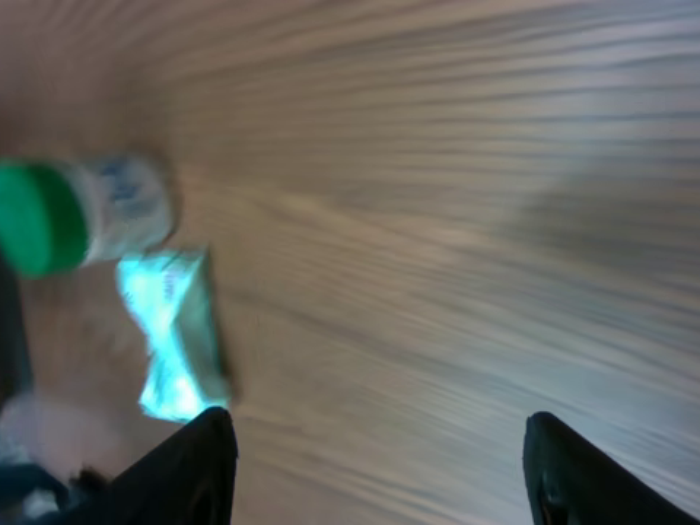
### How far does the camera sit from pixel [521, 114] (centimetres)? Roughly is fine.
around 19 centimetres

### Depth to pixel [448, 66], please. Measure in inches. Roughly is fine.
around 8 inches

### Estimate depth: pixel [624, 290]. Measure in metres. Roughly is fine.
around 0.19 metres

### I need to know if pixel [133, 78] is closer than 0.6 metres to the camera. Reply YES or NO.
YES

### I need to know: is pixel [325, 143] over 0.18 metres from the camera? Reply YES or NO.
YES

